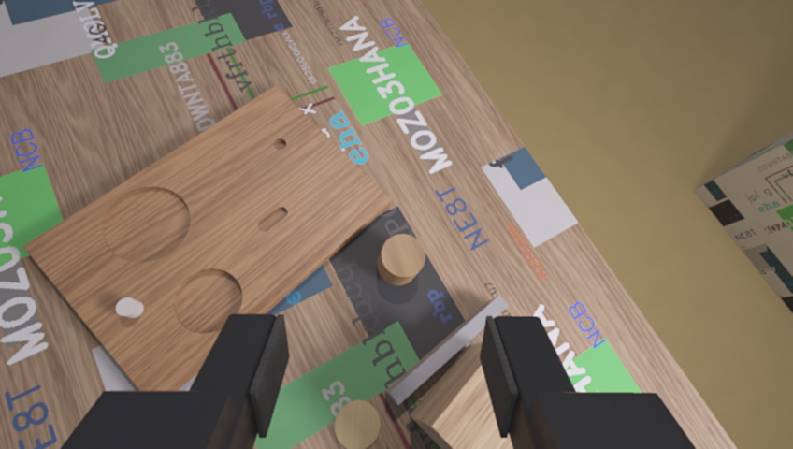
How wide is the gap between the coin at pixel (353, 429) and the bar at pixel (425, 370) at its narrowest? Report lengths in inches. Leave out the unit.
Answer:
0.4
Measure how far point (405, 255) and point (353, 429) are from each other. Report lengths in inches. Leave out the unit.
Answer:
4.0
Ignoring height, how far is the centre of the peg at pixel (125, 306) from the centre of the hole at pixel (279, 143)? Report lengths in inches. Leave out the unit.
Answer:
5.1
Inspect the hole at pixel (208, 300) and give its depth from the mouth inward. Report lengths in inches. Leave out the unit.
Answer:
0.2
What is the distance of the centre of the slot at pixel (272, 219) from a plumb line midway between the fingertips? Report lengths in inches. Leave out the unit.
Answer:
3.9
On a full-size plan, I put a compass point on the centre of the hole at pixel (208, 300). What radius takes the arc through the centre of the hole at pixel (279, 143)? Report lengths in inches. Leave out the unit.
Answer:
4.3
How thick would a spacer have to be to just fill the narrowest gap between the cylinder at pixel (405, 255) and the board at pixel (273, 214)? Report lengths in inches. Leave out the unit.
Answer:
0.8
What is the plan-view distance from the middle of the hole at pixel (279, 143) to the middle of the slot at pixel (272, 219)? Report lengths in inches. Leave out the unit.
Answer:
2.1
